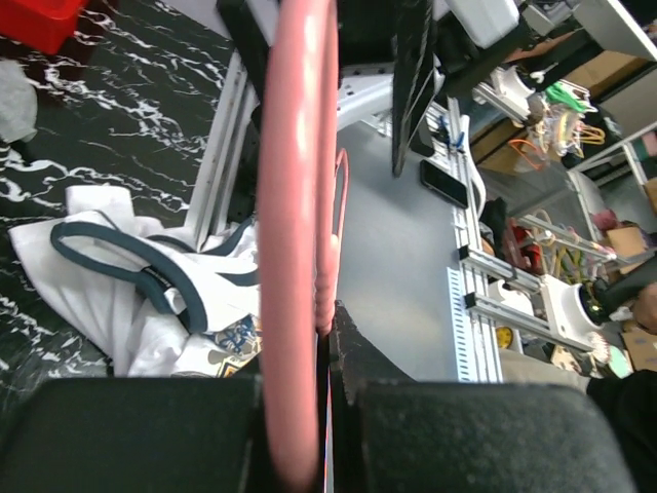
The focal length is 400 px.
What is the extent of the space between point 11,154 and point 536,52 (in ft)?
4.397

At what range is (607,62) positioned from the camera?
4006 mm

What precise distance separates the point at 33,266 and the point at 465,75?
57.2cm

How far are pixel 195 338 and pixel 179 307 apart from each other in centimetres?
28.7

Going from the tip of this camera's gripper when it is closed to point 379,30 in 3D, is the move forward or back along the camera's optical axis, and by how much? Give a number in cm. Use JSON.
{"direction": "forward", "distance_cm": 10.9}

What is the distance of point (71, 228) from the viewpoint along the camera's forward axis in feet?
1.186

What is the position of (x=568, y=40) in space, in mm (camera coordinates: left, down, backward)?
(-678, -597, -1126)

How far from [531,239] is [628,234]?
171.7cm

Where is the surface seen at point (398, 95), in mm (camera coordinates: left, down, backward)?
(-45, -101, -260)

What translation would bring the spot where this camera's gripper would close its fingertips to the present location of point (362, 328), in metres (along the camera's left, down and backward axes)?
(-0.053, 0.103, -0.478)

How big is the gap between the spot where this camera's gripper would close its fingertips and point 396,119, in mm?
166

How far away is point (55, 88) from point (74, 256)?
0.277 meters

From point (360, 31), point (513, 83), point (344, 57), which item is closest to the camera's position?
point (360, 31)

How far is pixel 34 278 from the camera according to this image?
0.410 metres

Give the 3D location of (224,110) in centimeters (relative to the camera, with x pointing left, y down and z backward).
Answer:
(17.4, -23.0, -65.6)

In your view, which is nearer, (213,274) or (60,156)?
(213,274)

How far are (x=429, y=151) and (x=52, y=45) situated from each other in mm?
714

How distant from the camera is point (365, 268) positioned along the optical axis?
0.683m

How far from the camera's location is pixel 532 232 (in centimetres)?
187.5

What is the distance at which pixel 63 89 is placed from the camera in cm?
51.6

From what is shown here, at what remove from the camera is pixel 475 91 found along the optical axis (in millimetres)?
1284

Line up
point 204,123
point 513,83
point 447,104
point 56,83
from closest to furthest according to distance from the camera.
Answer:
point 56,83 → point 204,123 → point 447,104 → point 513,83

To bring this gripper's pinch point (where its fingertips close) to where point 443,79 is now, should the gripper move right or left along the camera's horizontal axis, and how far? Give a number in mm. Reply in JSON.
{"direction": "right", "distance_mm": 159}

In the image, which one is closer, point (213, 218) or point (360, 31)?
point (360, 31)

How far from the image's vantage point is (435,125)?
1032 millimetres

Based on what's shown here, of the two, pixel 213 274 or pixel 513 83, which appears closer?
pixel 213 274

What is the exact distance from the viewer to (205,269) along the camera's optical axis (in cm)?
40.5
